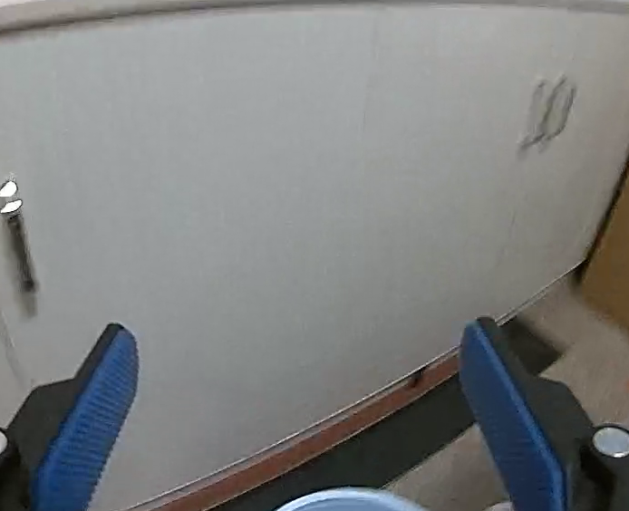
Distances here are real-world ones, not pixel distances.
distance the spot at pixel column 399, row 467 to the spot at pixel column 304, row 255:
521 millimetres
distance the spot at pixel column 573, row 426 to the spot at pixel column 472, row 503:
927 millimetres
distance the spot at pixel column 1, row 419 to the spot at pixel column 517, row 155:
760 millimetres
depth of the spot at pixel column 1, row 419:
484 millimetres
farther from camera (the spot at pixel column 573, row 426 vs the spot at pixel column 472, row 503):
The spot at pixel column 472, row 503
